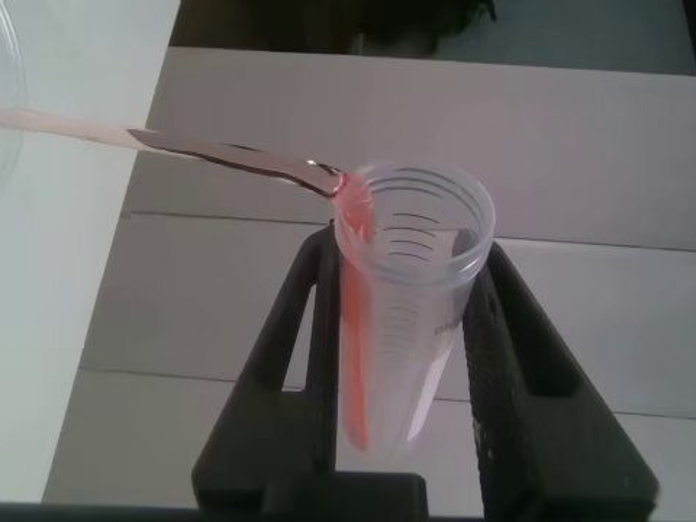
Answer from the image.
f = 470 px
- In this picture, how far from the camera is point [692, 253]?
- Point [692, 253] sits 1.154 m from the camera.
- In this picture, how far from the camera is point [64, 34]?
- Point [64, 34] sits 0.285 m from the camera.
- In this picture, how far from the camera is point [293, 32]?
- Point [293, 32] sits 3.254 m from the camera.
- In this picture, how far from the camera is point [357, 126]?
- Point [357, 126] sits 1.116 m from the camera.
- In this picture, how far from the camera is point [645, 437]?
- Point [645, 437] sits 0.954 m from the camera.
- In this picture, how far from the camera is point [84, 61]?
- Point [84, 61] sits 0.304 m from the camera.
